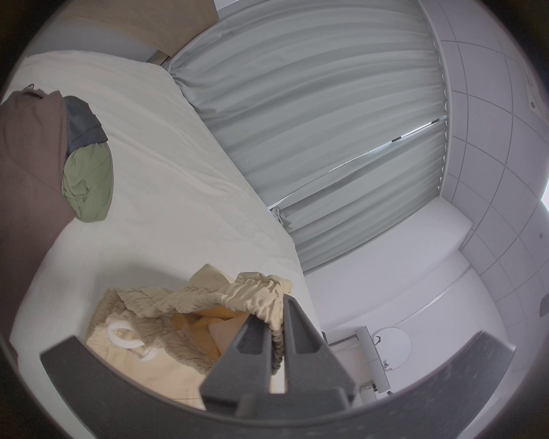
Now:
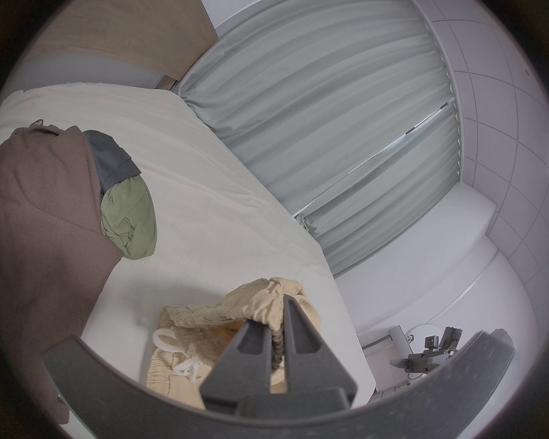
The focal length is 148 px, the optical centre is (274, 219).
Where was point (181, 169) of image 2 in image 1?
[152, 142]
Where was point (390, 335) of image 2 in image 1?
[356, 334]
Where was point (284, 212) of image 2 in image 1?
[258, 202]
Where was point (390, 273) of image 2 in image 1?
[360, 274]
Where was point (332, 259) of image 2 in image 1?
[304, 256]
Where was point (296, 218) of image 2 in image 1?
[271, 210]
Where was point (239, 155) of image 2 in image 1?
[219, 138]
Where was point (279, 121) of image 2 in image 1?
[265, 110]
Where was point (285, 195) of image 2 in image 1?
[262, 186]
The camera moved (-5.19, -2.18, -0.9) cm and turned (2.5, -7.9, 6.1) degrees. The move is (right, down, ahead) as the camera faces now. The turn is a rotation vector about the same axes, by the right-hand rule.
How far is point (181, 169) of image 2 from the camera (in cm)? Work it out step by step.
Match in image 1: (152, 142)
Lens distortion: too large to triangulate
Estimated depth ≈ 39.6 cm
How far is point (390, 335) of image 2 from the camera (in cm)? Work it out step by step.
Match in image 1: (356, 334)
Lens distortion: too large to triangulate
Estimated depth ≈ 138.5 cm
